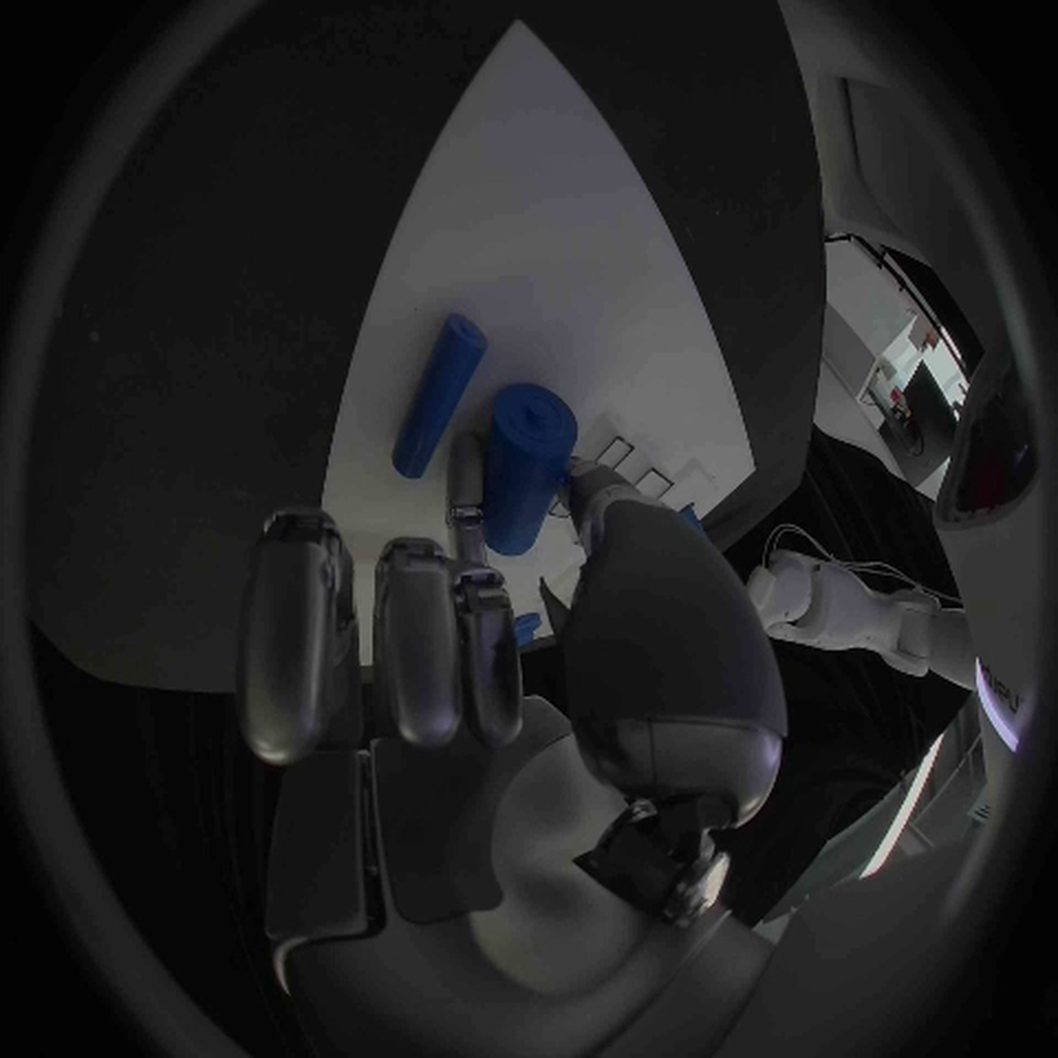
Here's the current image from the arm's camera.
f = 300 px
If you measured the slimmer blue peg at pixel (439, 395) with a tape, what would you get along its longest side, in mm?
51
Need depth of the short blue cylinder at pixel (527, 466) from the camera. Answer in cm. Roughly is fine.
10
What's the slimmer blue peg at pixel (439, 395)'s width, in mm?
14
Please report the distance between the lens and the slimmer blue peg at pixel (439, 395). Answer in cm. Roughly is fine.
9
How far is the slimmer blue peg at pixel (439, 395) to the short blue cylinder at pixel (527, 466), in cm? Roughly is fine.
4
